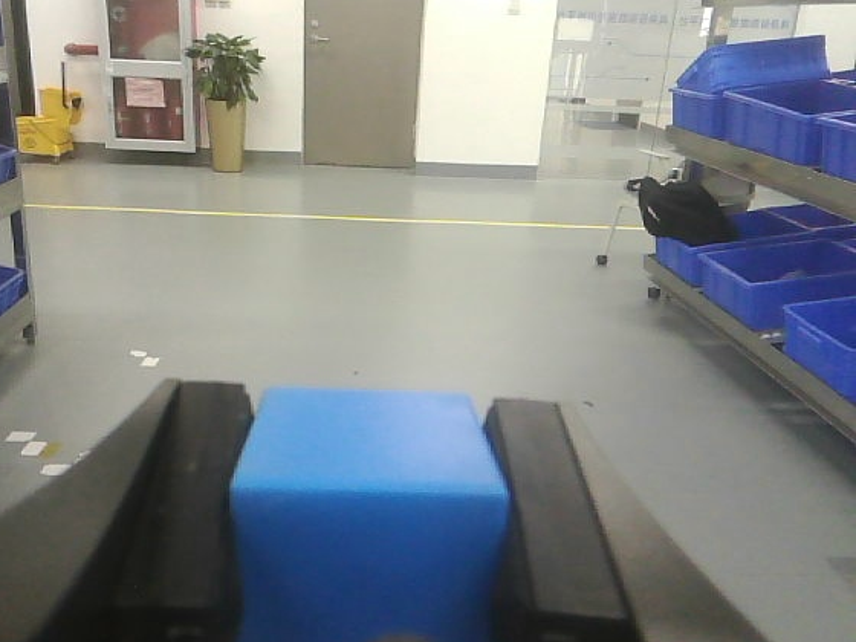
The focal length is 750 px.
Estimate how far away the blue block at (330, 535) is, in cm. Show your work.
Real span ~ 3.1 cm
Endpoints: (236, 535), (503, 535)
Span in pixels = 503 - 236 = 267 px
Depth = focal length * real span / span in pixels = 750 * 3.1 / 267 = 8.7 cm
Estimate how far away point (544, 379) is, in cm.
242.6
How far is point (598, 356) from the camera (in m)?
2.608
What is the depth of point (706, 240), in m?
2.726
